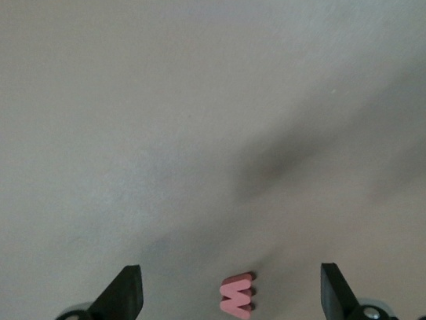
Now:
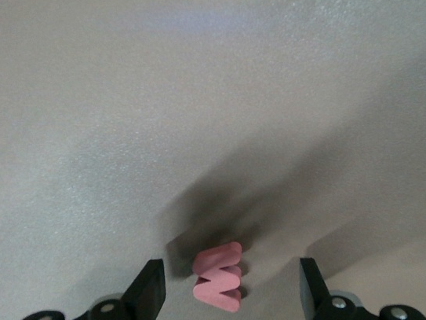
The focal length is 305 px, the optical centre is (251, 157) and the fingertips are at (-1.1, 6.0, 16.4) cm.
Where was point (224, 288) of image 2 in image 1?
[240, 303]
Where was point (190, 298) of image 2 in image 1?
[217, 310]
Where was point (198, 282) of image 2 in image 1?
[223, 299]
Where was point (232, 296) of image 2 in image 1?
[245, 309]
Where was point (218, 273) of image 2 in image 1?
[236, 293]
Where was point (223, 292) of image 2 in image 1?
[239, 306]
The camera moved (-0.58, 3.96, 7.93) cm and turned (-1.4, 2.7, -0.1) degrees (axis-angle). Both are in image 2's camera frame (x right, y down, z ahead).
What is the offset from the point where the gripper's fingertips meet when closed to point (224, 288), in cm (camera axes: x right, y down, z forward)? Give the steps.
In image 1: (240, 303)
Lens distortion: small
With the camera's turn undone = (240, 303) rotated by (1.4, -2.7, 0.1) degrees = (226, 294)
Shift in y = 294 - 288 = 6 px, too small to triangulate
Depth by eye: about 15.2 cm
Right of the camera = (x - centre x) * depth / focal length = (224 - 251) * 15.2 / 305 = -1.3 cm
Down from the camera = (y - centre y) * depth / focal length = (288 - 157) * 15.2 / 305 = 6.5 cm
From the fingertips = (right, down, depth) - fingertips = (-1.3, 6.5, 15.2) - (-1.1, 6.0, 16.4) = (-0.2, 0.5, -1.2) cm
Between the fingers? yes
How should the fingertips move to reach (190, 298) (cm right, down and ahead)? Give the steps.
In image 1: (217, 310)
Lens distortion: small
With the camera's turn undone = (217, 310) rotated by (1.4, -2.7, 0.1) degrees = (203, 302)
Shift in x = 203 - 190 = 13 px
Pixels from centre = 203 - 251 = -48 px
Depth = (focal length * move right - pixels from centre * move ahead) / shift = (305 * (-0.58) - (-48) * 7.93) / 13 = (-176.9 - (-380.64)) / 13 = 203.74 / 13 = 15.7 cm
Right of the camera = (x - centre x) * depth / focal length = (190 - 251) * 15.7 / 305 = -3.1 cm
Down from the camera = (y - centre y) * depth / focal length = (298 - 157) * 15.7 / 305 = 7.3 cm
From the fingertips = (right, down, depth) - fingertips = (-3.1, 7.3, 15.7) - (-1.1, 6.0, 16.4) = (-2.0, 1.3, -0.7) cm
Between the fingers? maybe
